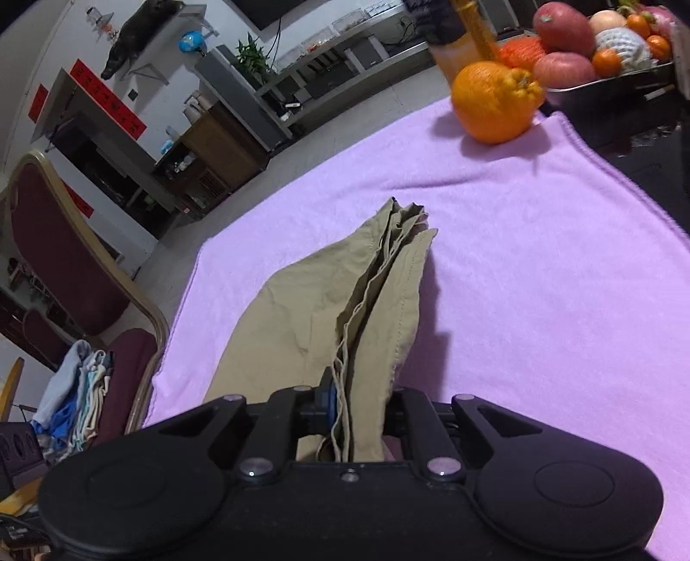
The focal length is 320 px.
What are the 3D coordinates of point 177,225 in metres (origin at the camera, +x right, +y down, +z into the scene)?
(-1.872, -0.790, 3.012)

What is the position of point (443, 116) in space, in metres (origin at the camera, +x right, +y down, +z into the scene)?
(0.138, -0.272, 0.406)

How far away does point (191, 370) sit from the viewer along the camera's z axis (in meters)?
0.406

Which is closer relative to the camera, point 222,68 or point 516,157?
point 516,157

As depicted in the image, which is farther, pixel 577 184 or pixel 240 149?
pixel 240 149

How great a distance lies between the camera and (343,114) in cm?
190.4

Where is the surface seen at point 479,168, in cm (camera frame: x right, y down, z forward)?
(13.7, -13.9, 30.1)

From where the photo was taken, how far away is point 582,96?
228 millimetres

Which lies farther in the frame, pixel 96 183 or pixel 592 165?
pixel 96 183

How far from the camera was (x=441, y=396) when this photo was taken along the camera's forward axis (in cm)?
20.3

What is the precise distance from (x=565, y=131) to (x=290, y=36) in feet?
7.433

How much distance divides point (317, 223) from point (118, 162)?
4177mm

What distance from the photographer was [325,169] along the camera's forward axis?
0.514 metres

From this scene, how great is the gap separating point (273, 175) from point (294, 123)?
533mm

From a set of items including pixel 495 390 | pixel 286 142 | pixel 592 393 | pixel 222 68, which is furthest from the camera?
pixel 286 142

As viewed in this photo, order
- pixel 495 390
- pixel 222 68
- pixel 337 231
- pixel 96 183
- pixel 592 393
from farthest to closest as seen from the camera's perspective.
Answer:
pixel 96 183 > pixel 222 68 > pixel 337 231 > pixel 495 390 > pixel 592 393

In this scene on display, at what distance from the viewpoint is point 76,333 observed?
2.056 feet

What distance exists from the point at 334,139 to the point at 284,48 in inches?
36.86

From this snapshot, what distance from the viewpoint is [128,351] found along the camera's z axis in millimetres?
493

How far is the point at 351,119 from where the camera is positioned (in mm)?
1752

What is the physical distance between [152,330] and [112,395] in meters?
0.164

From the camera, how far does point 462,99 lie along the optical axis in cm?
27.4
